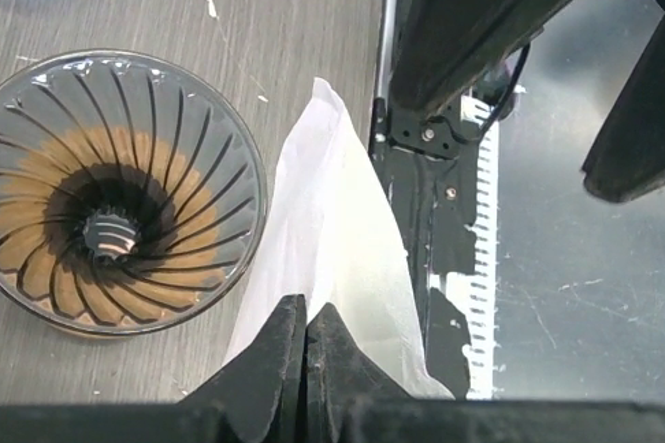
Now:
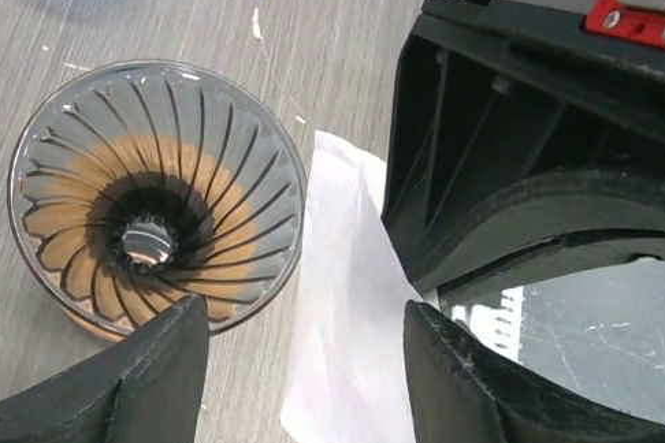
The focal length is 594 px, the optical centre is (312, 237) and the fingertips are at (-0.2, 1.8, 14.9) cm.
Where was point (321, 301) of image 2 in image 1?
[284, 279]
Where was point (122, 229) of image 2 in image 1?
[82, 223]
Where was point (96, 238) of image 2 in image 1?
[55, 234]
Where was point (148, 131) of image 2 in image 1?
[98, 123]
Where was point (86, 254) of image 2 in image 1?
[45, 252]
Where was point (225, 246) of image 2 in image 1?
[187, 233]
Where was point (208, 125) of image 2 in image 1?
[159, 112]
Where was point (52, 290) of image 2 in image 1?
[8, 291]
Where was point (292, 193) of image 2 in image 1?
[249, 176]
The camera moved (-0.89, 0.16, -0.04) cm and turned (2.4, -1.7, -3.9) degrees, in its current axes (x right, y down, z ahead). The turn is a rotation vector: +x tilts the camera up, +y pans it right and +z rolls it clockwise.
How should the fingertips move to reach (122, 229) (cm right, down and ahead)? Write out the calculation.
Match in image 1: (82, 223)
Lens distortion: small
Corrected for the turn = (82, 223) rotated by (-2.4, 1.7, 3.9) degrees = (103, 233)
Parallax in x = 103 − 122 = -19 px
Pixels from centre = 103 − 312 = -209 px
Depth = (focal length × move right − pixels from centre × move ahead) / parallax = (594 × (-0.89) − (-209) × (-0.04)) / (-19) = (-528.66 − 8.36) / (-19) = -537.02 / (-19) = 28.3 cm
Right of the camera = (x − centre x) × depth / focal length = (122 − 312) × 28.3 / 594 = -9.1 cm
Down from the camera = (y − centre y) × depth / focal length = (229 − 237) × 28.3 / 594 = -0.4 cm
Offset = (right, down, depth) − fingertips = (-9.1, -0.4, 28.3) − (-0.2, 1.8, 14.9) = (-8.9, -2.2, 13.4) cm
Between the fingers? no
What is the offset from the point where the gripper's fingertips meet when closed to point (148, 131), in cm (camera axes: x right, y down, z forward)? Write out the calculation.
Match in image 1: (98, 123)
Lens distortion: small
Corrected for the turn = (98, 123) rotated by (-2.4, 1.7, 3.9) degrees = (126, 136)
Parallax in x = 126 − 148 = -22 px
Pixels from centre = 126 − 312 = -186 px
Depth = (focal length × move right − pixels from centre × move ahead) / parallax = (594 × (-0.89) − (-186) × (-0.04)) / (-22) = (-528.66 − 7.44) / (-22) = -536.1 / (-22) = 24.4 cm
Right of the camera = (x − centre x) × depth / focal length = (148 − 312) × 24.4 / 594 = -6.7 cm
Down from the camera = (y − centre y) × depth / focal length = (131 − 237) × 24.4 / 594 = -4.4 cm
Offset = (right, down, depth) − fingertips = (-6.7, -4.4, 24.4) − (-0.2, 1.8, 14.9) = (-6.5, -6.2, 9.5) cm
Between the fingers? no
